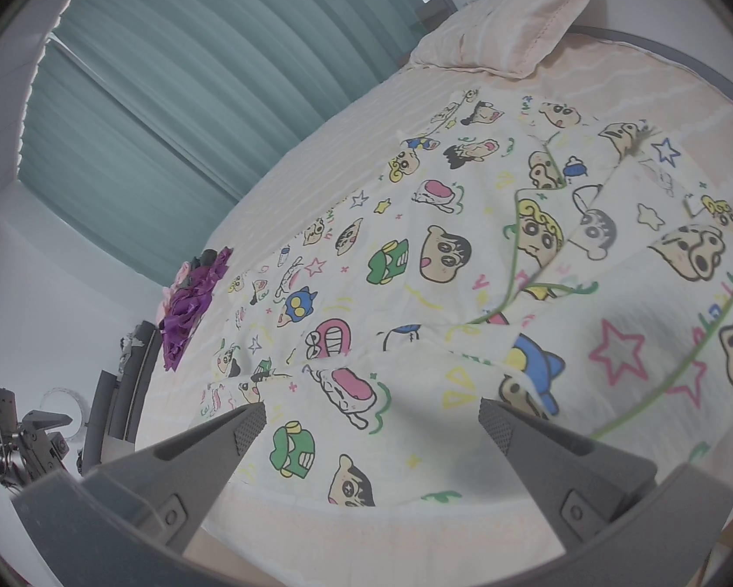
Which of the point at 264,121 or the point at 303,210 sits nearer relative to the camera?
the point at 303,210

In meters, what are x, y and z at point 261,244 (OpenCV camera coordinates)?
(-0.234, -0.110, 0.469)

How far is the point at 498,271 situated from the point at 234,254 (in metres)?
0.68

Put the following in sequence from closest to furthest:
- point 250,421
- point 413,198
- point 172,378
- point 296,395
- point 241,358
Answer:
point 250,421 < point 296,395 < point 413,198 < point 241,358 < point 172,378

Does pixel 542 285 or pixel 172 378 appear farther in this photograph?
pixel 172 378

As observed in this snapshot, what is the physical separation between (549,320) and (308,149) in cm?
94.2

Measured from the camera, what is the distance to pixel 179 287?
595 mm

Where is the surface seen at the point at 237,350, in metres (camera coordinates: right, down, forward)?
(-0.169, 0.074, 0.267)

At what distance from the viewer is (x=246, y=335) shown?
28.8 cm

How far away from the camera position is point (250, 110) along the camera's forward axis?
104.2 centimetres

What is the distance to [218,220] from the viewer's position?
1.55 meters

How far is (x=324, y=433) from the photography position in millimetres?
145

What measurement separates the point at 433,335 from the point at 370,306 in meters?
0.07

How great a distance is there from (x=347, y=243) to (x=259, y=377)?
0.555 ft

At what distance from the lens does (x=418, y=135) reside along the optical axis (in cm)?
27.5

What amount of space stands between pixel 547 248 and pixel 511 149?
12.5cm

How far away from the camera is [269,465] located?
157mm

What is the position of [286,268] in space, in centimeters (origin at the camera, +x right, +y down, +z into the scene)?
(-11.6, -3.6, 31.3)

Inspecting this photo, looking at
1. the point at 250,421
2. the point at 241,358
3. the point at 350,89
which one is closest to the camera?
the point at 250,421

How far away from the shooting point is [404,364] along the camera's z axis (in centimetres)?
13.4

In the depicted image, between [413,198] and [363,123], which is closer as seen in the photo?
[413,198]

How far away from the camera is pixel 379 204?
25.6 cm

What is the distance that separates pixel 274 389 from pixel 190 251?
218.5 centimetres
